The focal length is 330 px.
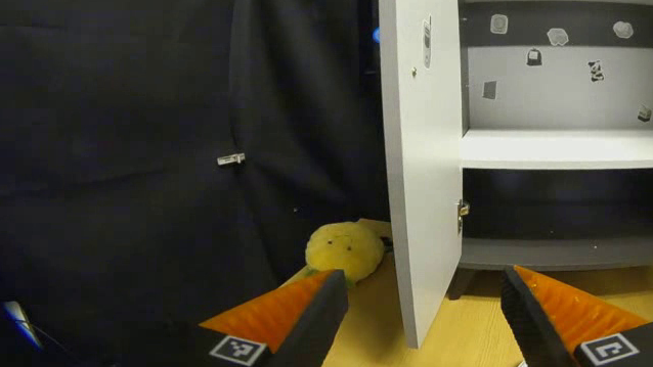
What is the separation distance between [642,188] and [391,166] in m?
0.68

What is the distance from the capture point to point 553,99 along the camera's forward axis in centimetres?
55.8

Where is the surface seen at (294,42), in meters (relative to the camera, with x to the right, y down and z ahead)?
(-0.121, -0.476, 0.920)

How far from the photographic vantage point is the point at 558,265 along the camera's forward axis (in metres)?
0.41

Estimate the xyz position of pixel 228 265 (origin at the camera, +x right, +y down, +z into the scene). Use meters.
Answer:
(-0.344, 0.320, 1.057)

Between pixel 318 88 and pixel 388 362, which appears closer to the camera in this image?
pixel 388 362

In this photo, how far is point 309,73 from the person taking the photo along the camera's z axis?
3.099 ft

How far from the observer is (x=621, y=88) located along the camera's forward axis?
45.8cm

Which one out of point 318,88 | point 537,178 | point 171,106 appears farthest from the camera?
point 318,88

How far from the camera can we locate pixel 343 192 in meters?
1.08

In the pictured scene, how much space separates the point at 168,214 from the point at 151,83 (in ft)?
1.31

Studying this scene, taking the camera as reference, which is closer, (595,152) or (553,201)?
(595,152)

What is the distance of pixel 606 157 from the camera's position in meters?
0.35

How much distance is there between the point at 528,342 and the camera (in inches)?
3.80

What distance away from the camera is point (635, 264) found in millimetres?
339

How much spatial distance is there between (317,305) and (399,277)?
17.0 cm

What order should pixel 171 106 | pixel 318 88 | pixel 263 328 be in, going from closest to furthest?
1. pixel 263 328
2. pixel 171 106
3. pixel 318 88

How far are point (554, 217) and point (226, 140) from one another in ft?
3.09

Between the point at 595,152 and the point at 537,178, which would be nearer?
the point at 595,152

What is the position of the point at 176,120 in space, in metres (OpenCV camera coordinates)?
(-0.442, -0.175, 0.861)

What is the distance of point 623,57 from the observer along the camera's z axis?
1.398ft

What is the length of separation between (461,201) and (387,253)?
333 mm

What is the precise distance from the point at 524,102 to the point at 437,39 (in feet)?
1.43
